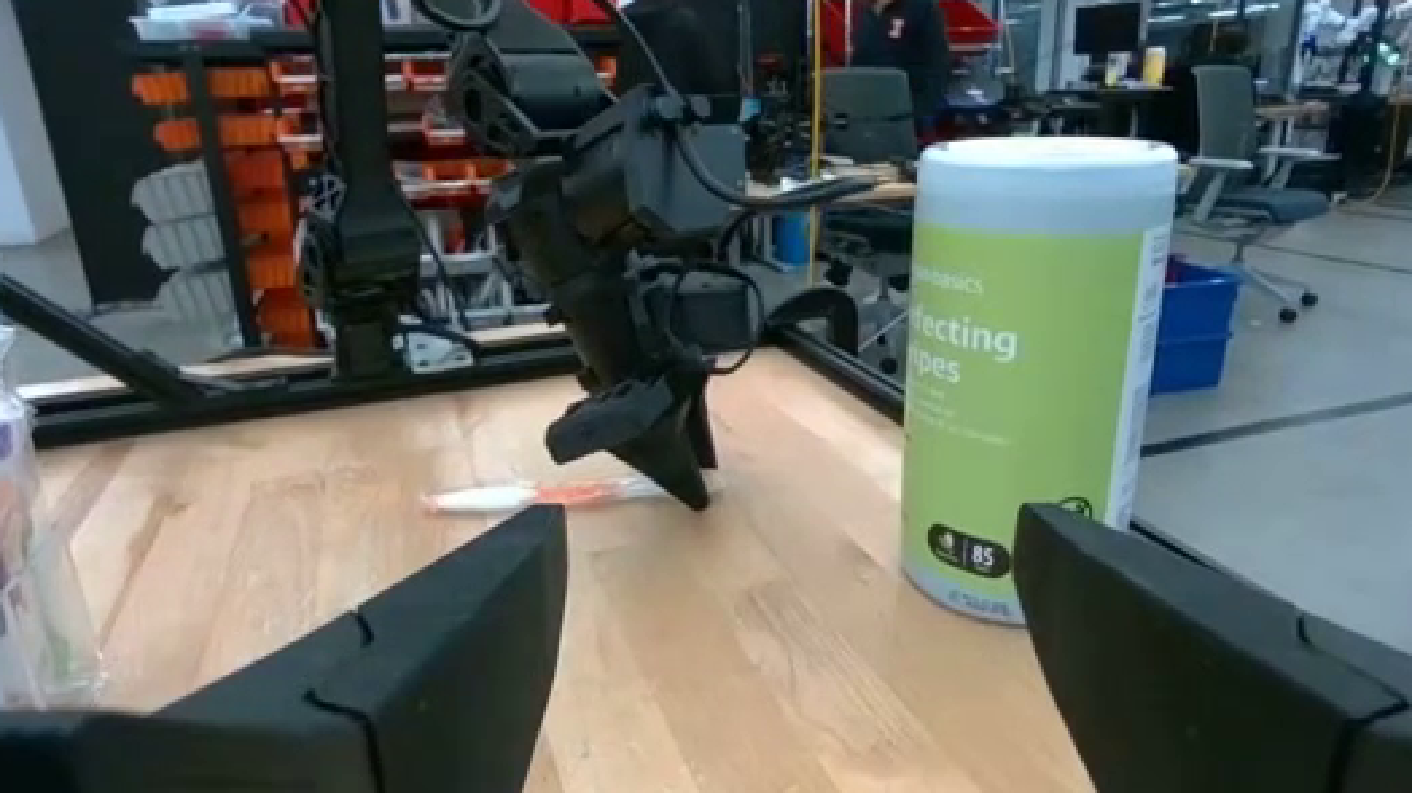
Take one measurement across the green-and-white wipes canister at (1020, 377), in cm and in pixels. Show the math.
Real size: about 10.2 cm
Edges: (906, 369), (1148, 386)
Size in pixels = sqrt((1148 - 906)^2 + (386 - 369)^2) = 243 px
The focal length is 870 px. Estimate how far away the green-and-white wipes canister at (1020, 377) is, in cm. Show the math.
Depth = focal length * real size / size in pixels = 870 * 10.2 / 243 = 36.5 cm
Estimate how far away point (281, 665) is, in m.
0.065
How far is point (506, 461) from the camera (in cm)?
60.5
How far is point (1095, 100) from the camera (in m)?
4.409
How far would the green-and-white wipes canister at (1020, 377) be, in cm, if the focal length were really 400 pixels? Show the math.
Depth = focal length * real size / size in pixels = 400 * 10.2 / 243 = 16.8 cm
